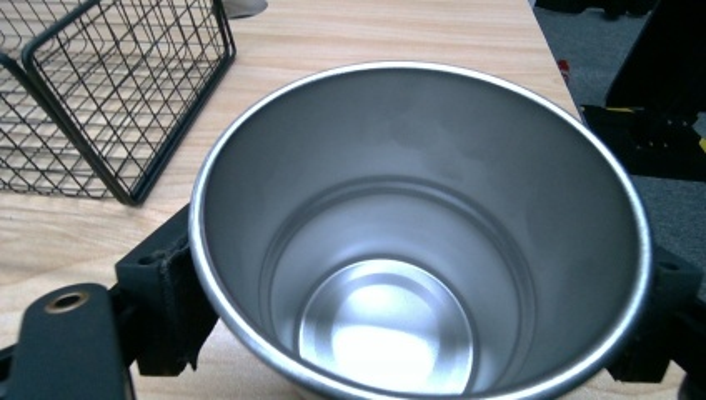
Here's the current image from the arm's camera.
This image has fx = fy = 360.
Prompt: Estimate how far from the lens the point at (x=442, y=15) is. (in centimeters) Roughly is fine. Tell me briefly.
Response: The camera sees the point at (x=442, y=15) at a depth of 30 cm.

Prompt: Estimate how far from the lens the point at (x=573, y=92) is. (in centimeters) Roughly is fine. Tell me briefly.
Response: The camera sees the point at (x=573, y=92) at a depth of 129 cm.

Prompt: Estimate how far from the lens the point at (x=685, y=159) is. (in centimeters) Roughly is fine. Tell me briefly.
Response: The camera sees the point at (x=685, y=159) at a depth of 103 cm.

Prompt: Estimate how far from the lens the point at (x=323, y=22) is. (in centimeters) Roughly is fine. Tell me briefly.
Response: The camera sees the point at (x=323, y=22) at a depth of 29 cm.

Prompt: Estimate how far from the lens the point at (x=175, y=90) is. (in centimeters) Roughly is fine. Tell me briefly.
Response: The camera sees the point at (x=175, y=90) at a depth of 23 cm.

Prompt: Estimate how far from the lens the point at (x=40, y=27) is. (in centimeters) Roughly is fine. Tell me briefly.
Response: The camera sees the point at (x=40, y=27) at a depth of 30 cm.

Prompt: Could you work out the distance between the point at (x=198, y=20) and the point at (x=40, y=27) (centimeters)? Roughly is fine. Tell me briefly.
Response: The point at (x=40, y=27) lies at a distance from the point at (x=198, y=20) of about 13 cm.

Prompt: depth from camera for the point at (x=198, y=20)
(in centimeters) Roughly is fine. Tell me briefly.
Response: The depth of the point at (x=198, y=20) is 30 cm.

